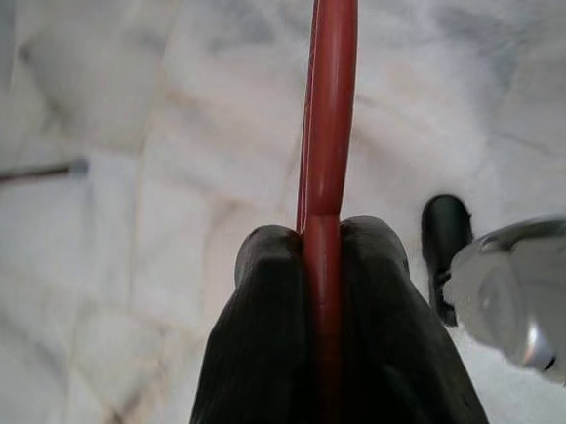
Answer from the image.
Measured from the camera, pixel <55, 350> is 81.1 cm away.
Measured from the camera, pixel <33, 159> is 81.5 cm away.
The vector from pixel <55, 350> to pixel <33, 159> has a length of 39.6 cm.
Pixel <448, 133> appears at a camera distance of 56.9 cm.
